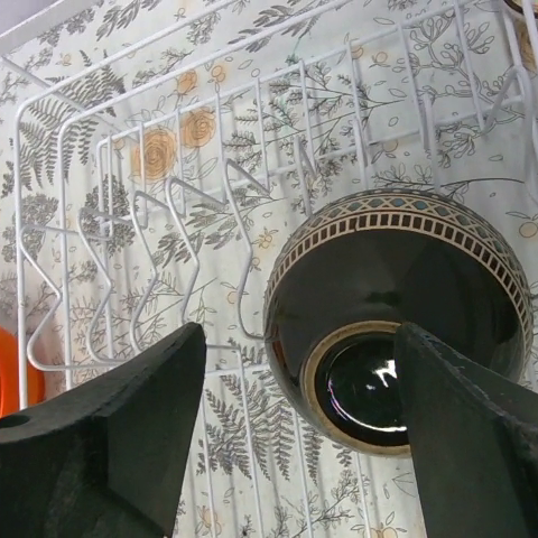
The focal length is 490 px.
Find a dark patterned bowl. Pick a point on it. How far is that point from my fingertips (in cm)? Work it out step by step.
Where the fingertips would meet: pixel (299, 334), depth ≈ 14.9 cm
Dark patterned bowl: pixel (393, 260), depth ≈ 14.3 cm
Forward = object depth − fingertip depth = 14.3 − 14.9 = -0.6 cm
Right of the fingertips ≈ 2.8 cm
Down from the fingertips ≈ -2.2 cm
Straight-line distance = √(forward² + right² + down²) = √((-0.6)² + 2.8² + (-2.2)²) = 3.6 cm
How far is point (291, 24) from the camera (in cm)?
30.9
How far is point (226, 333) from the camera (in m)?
0.313
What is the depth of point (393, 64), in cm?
28.4
